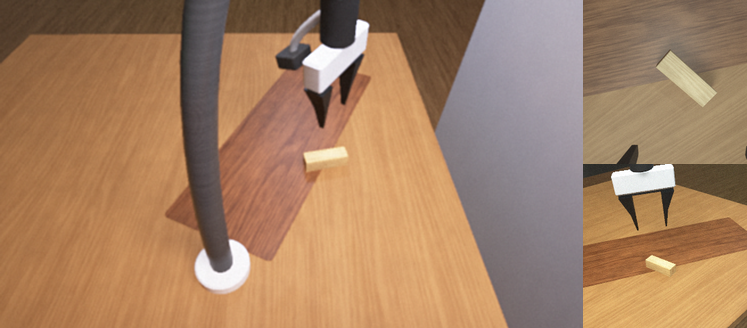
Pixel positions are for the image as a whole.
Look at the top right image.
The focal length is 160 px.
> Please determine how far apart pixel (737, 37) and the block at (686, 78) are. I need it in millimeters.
100
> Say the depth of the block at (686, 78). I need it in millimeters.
216
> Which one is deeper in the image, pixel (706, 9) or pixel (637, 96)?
pixel (637, 96)
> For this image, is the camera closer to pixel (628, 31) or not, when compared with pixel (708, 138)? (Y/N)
Y
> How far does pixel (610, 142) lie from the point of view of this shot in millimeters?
276
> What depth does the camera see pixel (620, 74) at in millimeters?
243
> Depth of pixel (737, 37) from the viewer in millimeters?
228
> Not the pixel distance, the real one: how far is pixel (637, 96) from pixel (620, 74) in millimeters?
44
